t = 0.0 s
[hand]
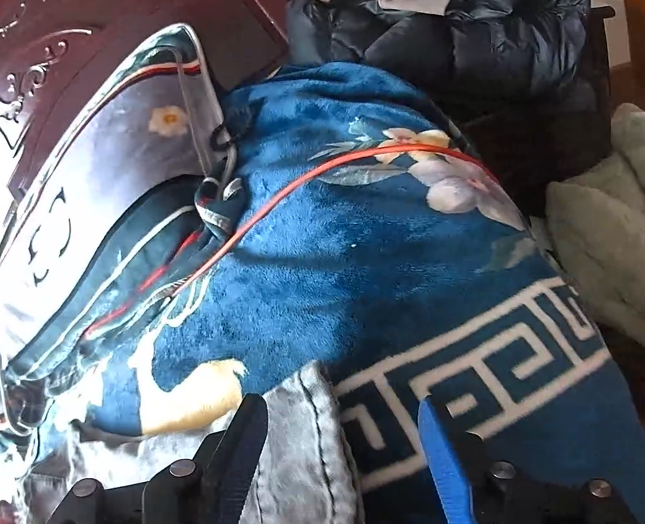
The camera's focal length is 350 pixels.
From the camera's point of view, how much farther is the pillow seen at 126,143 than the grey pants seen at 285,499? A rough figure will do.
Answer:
Roughly 9in farther from the camera.
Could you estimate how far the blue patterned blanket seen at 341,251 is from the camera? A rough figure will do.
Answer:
About 9in.
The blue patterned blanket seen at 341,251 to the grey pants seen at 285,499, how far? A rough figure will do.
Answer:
It's about 6in.
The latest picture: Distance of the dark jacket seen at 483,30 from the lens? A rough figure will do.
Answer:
That's 13in.
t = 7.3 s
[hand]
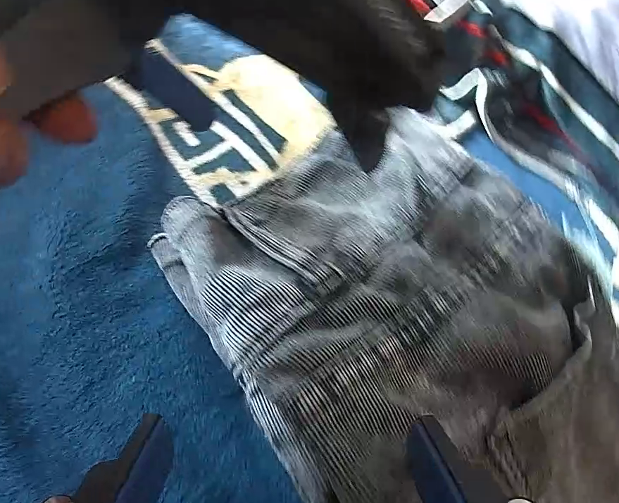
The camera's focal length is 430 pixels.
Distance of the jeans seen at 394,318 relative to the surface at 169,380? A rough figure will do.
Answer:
I get 3in.
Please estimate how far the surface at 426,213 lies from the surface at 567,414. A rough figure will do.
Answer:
Somewhere around 4in.
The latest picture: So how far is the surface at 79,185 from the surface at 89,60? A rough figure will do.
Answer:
Around 5in.
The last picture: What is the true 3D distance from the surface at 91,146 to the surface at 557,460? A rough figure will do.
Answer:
They're about 10in apart.
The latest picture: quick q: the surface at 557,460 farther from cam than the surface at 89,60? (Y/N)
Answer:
Y
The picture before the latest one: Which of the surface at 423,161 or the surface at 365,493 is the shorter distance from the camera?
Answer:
The surface at 365,493 is nearer.
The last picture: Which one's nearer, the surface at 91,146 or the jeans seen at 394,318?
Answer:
The nearer one is the jeans seen at 394,318.
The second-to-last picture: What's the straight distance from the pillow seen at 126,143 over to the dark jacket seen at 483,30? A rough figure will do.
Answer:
Close to 18in.
